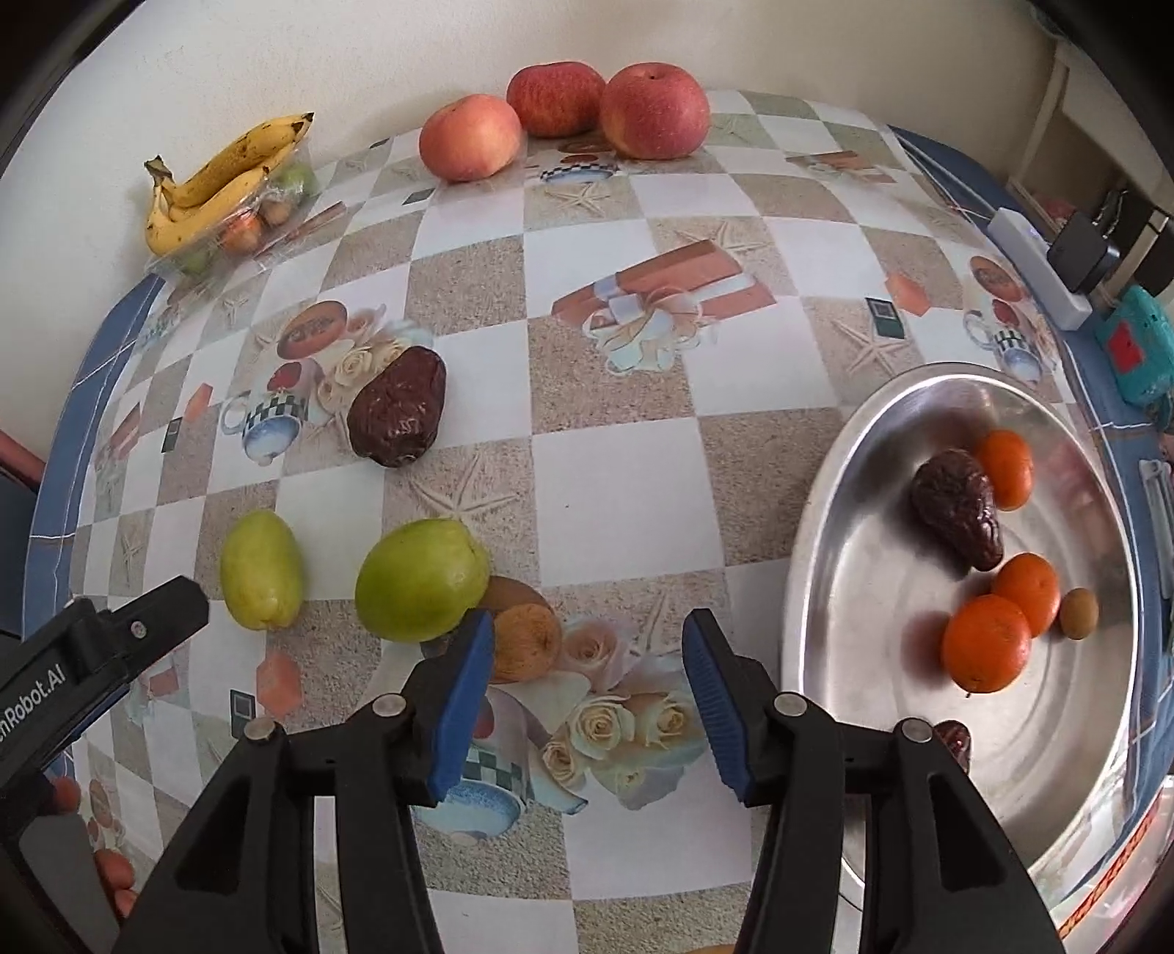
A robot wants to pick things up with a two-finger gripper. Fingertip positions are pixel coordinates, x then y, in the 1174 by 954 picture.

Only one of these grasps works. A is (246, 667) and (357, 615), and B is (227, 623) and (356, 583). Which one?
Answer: B

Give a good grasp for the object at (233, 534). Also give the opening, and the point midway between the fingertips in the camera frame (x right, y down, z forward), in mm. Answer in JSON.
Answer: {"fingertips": [[256, 655], [296, 492]], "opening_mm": 74, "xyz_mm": [-133, 29, 157]}

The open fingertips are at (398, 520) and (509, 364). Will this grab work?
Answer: No

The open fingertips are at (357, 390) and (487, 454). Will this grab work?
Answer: Yes

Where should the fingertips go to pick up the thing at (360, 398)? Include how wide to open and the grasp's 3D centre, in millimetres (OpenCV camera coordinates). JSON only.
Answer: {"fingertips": [[356, 487], [463, 345]], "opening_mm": 76, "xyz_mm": [-73, -38, 175]}

